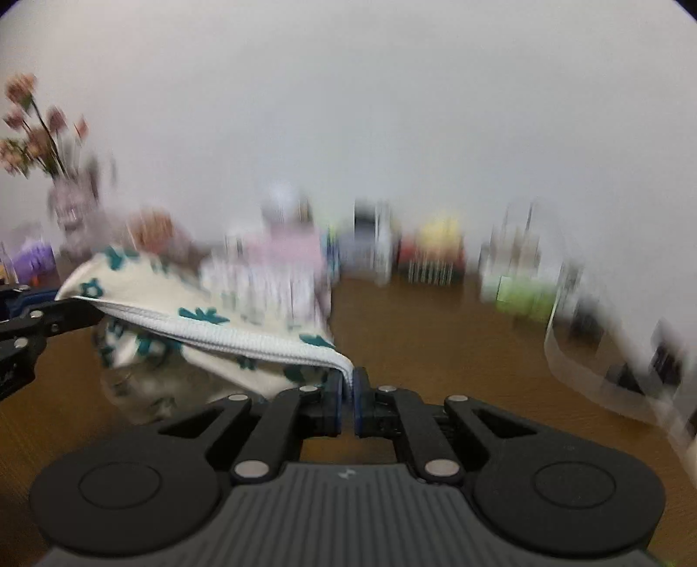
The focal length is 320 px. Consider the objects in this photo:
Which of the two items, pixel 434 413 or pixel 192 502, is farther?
pixel 434 413

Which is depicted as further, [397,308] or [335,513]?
[397,308]

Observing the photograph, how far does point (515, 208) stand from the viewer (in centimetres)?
53.6

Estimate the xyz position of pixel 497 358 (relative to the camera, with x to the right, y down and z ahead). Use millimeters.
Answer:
(161, 64, 331)

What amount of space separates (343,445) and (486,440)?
190 millimetres

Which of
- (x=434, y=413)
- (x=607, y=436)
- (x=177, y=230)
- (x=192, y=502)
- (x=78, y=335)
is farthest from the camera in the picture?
(x=177, y=230)

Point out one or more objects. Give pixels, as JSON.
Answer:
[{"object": "cable", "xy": [580, 375]}]

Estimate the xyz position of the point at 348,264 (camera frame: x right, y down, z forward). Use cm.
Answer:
(-0.6, -6.1, 54.9)

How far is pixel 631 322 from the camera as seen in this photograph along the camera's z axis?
56.0 cm

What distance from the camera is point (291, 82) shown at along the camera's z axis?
484mm

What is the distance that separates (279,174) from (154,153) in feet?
1.14

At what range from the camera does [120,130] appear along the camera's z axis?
0.59 m

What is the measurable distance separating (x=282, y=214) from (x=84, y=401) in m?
0.45

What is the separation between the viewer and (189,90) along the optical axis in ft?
1.72

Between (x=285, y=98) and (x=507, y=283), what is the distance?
0.49 metres

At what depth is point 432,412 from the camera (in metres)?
0.09

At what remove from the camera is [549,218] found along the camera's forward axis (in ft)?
1.76

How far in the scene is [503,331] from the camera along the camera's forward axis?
0.38 meters
